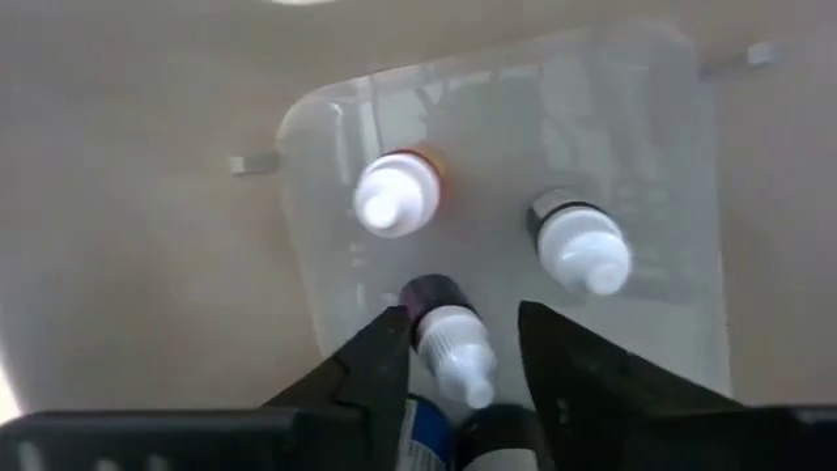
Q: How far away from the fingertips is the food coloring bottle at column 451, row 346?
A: 0.024 meters
